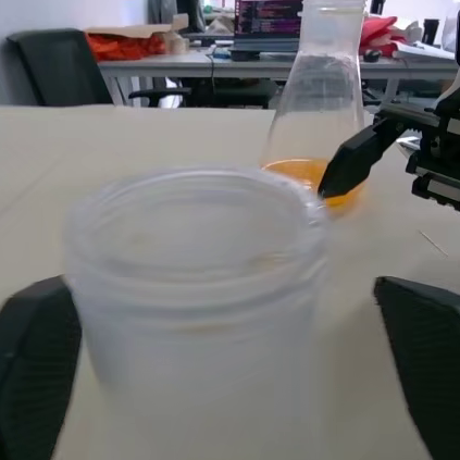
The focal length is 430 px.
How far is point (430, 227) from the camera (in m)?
0.346
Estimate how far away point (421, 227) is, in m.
0.345
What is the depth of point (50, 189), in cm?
42.4
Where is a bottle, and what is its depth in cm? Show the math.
Location: (319, 115)
Edges: (288, 81), (361, 101)
Span in pixels = sqrt((361 - 288)^2 + (101 - 81)^2) = 76 px
Real span ≈ 5.8 cm
Depth = focal length * real span / span in pixels = 430 * 5.8 / 76 = 32.8 cm
